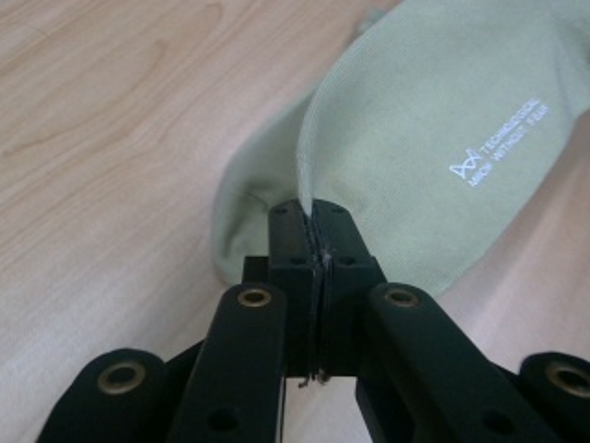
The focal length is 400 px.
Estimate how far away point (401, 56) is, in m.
0.124
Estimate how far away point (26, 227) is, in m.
0.171
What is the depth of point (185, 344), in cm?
15.6
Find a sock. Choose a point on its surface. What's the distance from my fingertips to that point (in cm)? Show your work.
Where the fingertips would meet: at (301, 248), depth ≈ 11.4 cm
Sock: at (441, 109), depth ≈ 12.5 cm
Forward = object depth - fingertip depth = 12.5 - 11.4 = 1.1 cm
Right of the fingertips ≈ 4.5 cm
Down from the fingertips ≈ -4.3 cm
Total distance = sqrt(forward^2 + right^2 + down^2) = sqrt(1.1^2 + 4.5^2 + (-4.3)^2) = 6.3 cm
